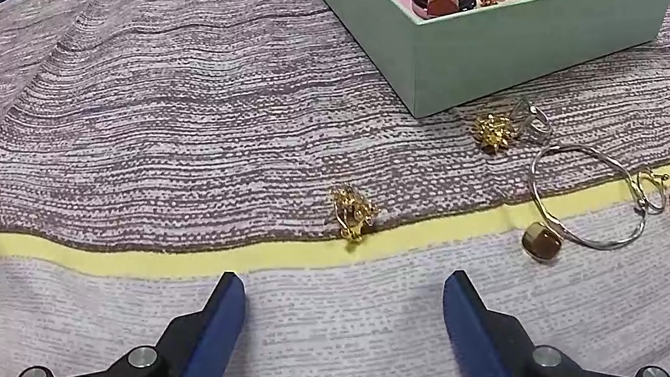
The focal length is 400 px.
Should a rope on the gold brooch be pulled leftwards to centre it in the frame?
Yes
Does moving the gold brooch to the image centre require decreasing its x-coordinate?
Yes
